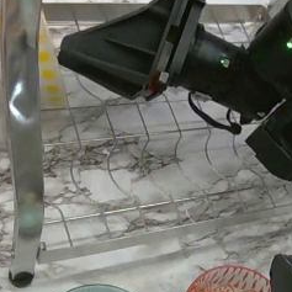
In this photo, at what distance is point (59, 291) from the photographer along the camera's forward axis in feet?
1.477

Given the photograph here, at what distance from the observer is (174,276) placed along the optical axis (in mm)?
493

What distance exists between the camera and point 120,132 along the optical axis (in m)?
0.577

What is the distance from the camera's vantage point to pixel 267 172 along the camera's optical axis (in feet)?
1.995

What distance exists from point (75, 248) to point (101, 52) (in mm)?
169

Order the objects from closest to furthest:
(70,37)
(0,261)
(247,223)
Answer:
1. (70,37)
2. (0,261)
3. (247,223)

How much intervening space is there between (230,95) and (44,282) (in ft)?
0.825

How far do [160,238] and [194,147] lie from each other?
0.490 ft

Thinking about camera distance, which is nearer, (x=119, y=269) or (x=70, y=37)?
(x=70, y=37)

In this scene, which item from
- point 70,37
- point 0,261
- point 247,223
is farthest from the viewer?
point 247,223

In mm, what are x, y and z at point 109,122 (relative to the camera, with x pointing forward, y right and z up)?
(581, -44, 26)

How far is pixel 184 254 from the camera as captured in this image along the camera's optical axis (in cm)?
51.0

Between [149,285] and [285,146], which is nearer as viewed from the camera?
[285,146]

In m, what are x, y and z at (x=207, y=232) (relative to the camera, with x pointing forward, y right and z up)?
(0.534, 0.069, -0.097)

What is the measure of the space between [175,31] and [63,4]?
0.177 metres

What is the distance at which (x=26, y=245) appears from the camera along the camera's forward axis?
373mm

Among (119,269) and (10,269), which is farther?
(119,269)

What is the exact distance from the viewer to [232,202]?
567 mm

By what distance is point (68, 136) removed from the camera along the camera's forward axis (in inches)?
21.75

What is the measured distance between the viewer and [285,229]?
567 millimetres

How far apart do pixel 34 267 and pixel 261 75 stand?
0.266 meters

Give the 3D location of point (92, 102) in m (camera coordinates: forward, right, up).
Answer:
(0.589, -0.063, 0.050)

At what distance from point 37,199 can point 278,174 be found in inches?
9.53
